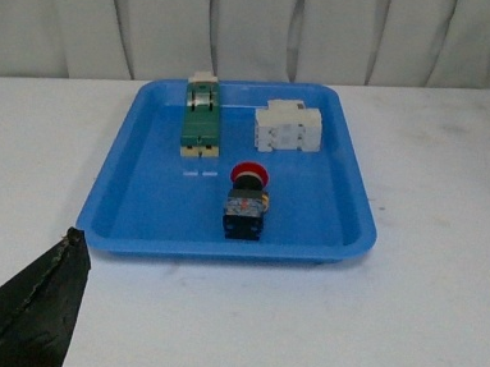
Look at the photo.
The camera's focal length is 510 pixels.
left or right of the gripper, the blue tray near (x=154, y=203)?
left
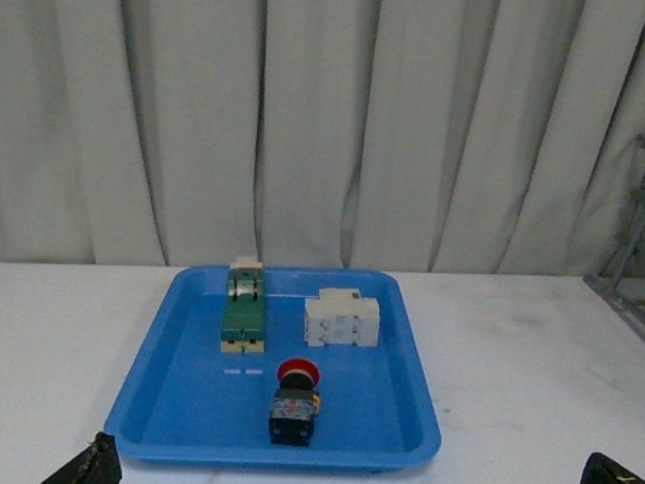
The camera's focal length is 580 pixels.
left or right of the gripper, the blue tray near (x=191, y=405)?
left
